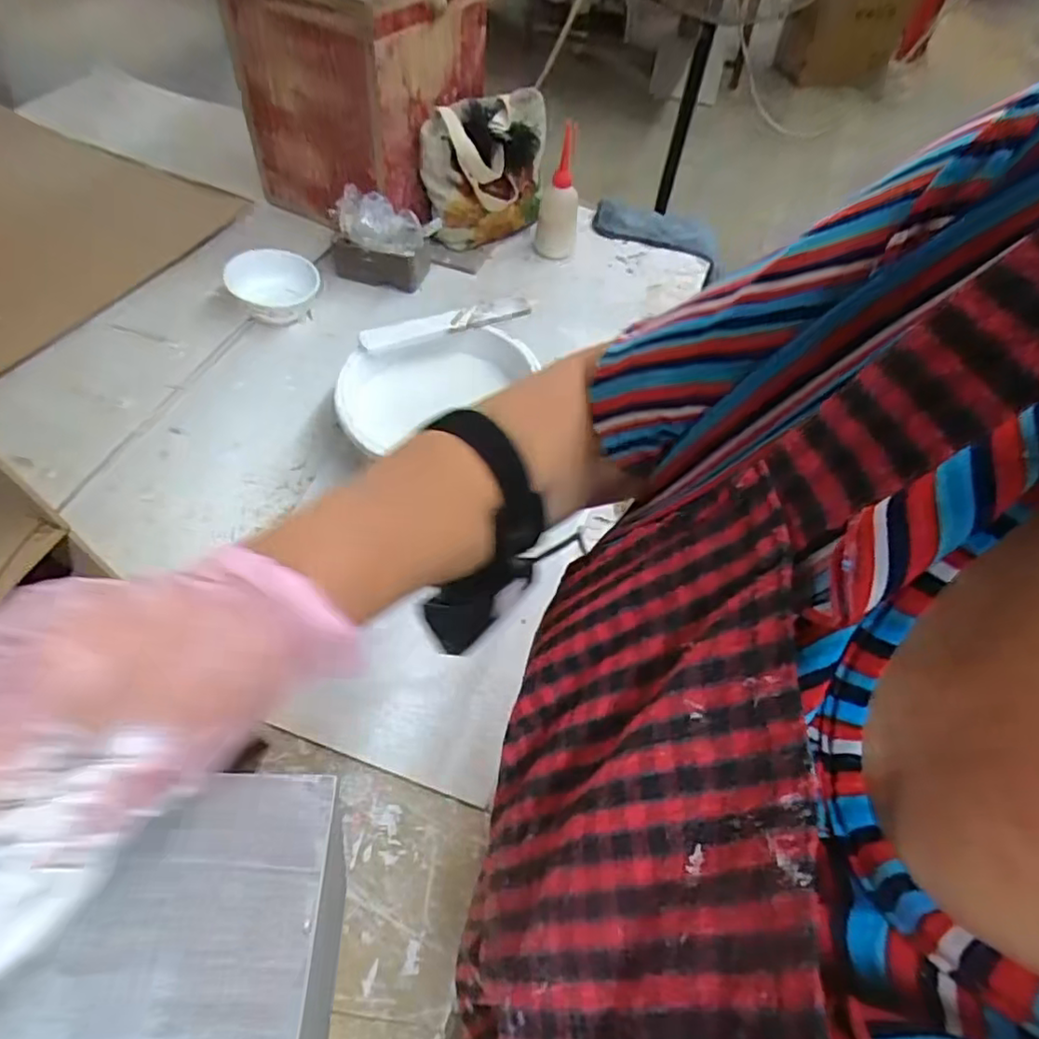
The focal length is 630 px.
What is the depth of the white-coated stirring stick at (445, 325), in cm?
71.6
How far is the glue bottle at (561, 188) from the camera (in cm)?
92.6
